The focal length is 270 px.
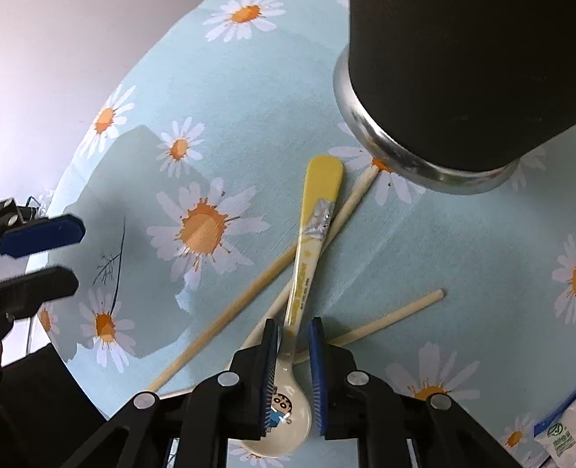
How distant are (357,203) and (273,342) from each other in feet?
0.239

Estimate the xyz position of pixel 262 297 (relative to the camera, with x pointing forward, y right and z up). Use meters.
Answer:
(0.131, -0.013, -0.031)

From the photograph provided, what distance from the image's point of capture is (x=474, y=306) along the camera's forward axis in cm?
11.2

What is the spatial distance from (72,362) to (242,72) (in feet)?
0.831

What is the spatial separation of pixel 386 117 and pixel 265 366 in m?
0.112

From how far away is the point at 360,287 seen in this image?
4.85 inches

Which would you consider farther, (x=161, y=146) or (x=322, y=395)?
(x=161, y=146)

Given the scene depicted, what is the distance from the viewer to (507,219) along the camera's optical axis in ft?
0.366

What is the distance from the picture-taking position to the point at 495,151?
82 millimetres

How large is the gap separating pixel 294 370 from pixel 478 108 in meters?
0.137

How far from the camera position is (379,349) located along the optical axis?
0.390 feet

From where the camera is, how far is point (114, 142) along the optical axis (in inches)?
6.22

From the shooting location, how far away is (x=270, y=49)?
5.61 inches

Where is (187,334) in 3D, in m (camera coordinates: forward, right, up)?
(0.136, -0.056, -0.055)

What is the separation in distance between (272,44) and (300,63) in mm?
27

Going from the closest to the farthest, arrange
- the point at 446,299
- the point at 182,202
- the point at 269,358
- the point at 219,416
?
1. the point at 219,416
2. the point at 269,358
3. the point at 446,299
4. the point at 182,202

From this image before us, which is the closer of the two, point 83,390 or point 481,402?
point 481,402

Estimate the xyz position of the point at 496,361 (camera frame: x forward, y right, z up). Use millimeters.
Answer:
(105, 116, -67)

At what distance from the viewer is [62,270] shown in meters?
0.085

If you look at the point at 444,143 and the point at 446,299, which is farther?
the point at 446,299

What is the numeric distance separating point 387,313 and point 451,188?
0.230ft

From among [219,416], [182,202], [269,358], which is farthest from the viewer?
[182,202]

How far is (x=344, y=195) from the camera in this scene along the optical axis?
5.04 inches
